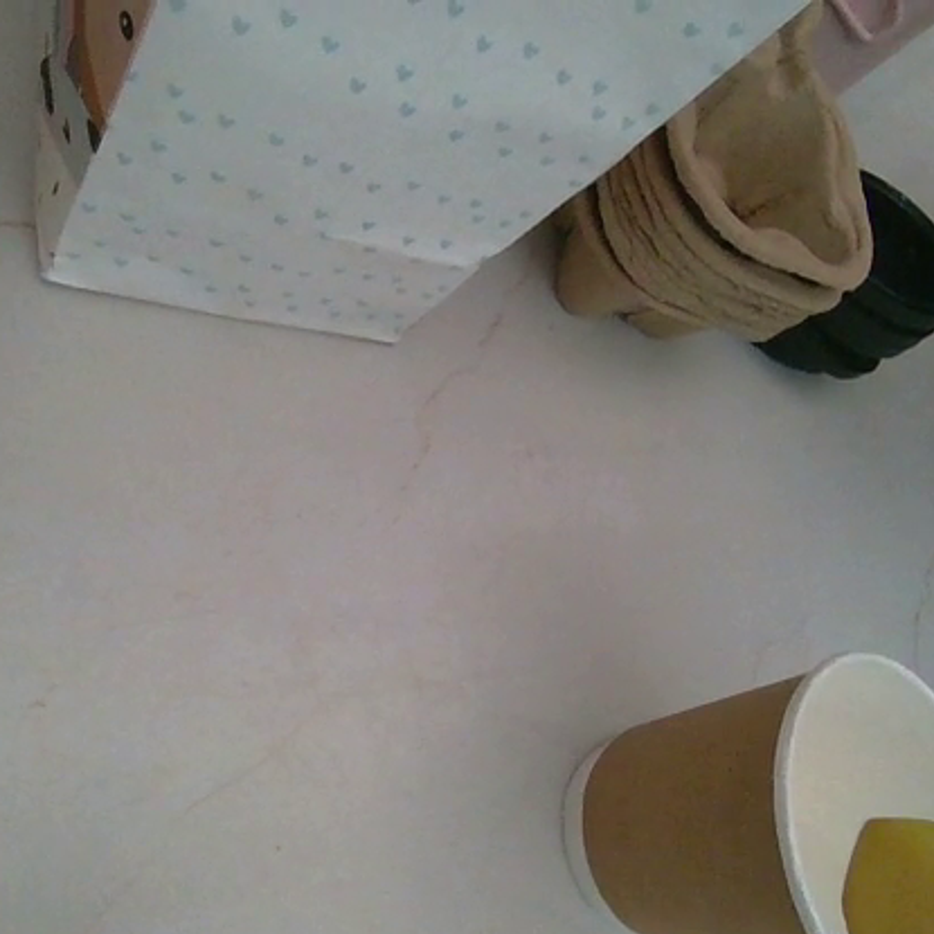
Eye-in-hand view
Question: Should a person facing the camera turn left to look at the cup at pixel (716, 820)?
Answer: Yes.

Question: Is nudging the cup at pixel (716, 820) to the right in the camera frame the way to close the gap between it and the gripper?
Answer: No.

